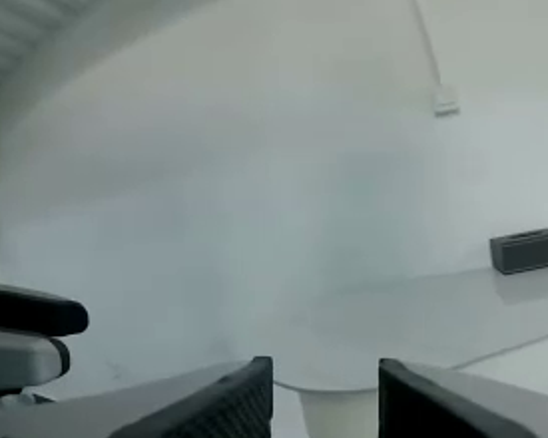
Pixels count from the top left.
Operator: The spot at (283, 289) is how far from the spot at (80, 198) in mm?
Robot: 1211
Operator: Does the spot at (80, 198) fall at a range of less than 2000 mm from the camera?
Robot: yes
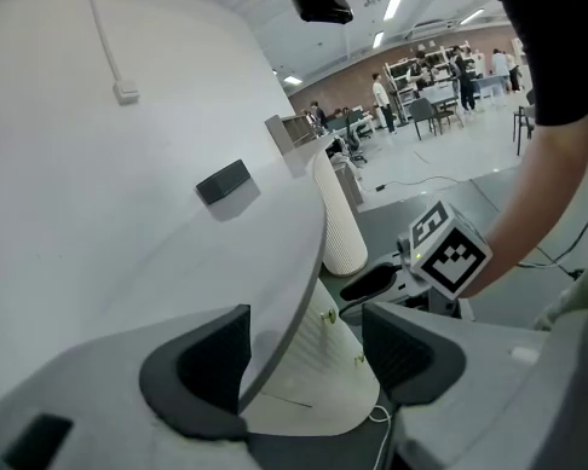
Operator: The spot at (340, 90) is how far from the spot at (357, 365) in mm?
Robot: 5971
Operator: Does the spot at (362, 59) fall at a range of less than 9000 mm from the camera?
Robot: yes
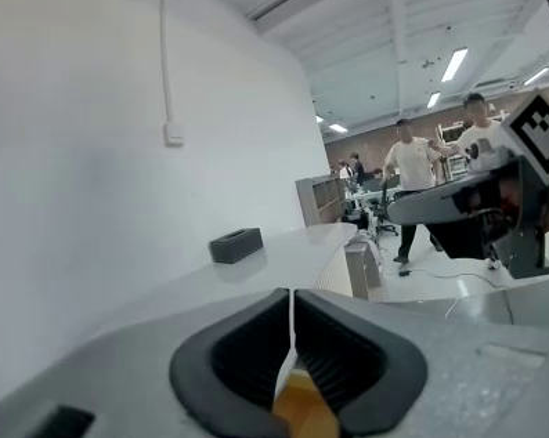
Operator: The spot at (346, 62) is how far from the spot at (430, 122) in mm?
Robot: 3617
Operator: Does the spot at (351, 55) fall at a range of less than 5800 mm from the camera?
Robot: yes
